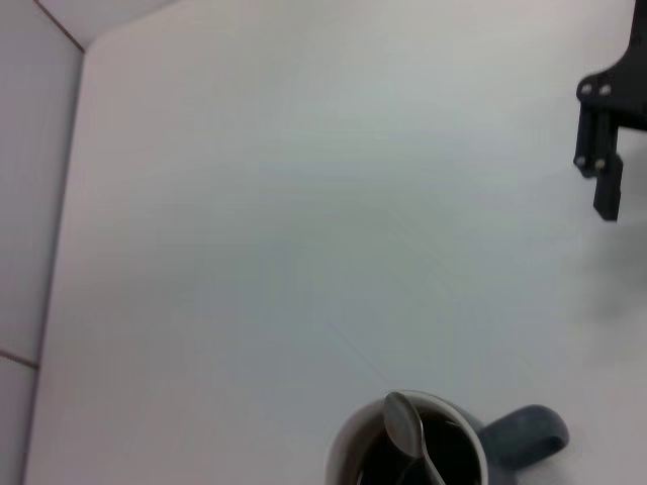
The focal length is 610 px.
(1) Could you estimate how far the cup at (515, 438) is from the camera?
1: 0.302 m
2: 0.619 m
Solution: 1
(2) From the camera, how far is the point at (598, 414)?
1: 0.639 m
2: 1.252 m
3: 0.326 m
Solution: 3
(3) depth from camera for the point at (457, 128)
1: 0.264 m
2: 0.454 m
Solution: 2
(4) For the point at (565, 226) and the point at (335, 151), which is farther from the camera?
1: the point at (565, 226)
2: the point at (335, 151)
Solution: 2
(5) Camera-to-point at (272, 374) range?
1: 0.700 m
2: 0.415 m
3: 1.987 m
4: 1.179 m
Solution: 2
